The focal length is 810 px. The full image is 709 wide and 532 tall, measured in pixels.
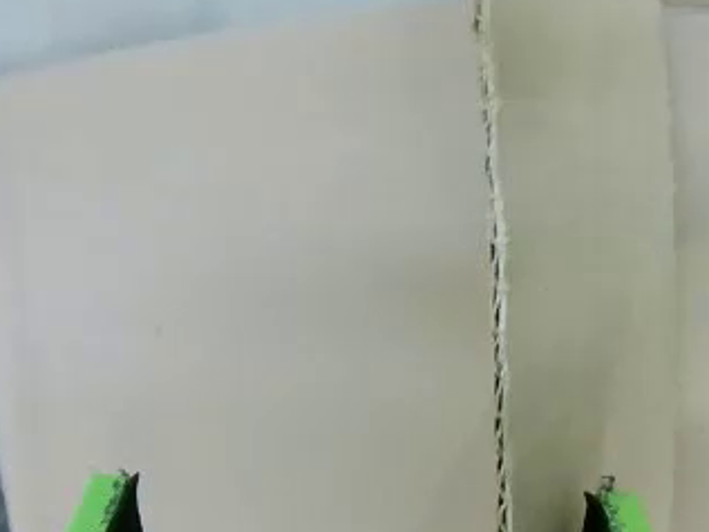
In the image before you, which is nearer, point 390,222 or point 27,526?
point 390,222

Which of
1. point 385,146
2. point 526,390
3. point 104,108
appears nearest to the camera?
point 526,390

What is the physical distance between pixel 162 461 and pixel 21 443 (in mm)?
104

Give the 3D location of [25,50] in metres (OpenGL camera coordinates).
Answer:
(-0.614, 0.415, -1.412)

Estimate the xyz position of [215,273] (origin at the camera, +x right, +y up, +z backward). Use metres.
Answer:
(-0.067, -0.004, -0.387)

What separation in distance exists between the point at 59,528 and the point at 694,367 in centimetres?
36.1

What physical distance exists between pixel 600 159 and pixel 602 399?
0.148ft

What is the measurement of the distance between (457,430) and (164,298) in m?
0.16

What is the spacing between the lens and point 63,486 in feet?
1.44

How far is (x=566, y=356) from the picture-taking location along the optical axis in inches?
5.18

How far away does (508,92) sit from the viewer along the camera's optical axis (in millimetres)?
113

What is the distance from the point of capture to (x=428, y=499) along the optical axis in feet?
1.18

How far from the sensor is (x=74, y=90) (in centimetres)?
40.6

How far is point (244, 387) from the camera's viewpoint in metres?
0.39

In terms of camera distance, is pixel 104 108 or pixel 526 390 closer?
pixel 526 390

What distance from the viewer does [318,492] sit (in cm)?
38.0

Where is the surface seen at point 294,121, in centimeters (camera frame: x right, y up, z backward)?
(-2.7, 6.6, -36.5)

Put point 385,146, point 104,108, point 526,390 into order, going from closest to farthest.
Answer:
point 526,390
point 385,146
point 104,108

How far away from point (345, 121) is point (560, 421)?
245mm

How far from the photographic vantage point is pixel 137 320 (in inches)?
16.01

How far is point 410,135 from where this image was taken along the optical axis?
0.35 m
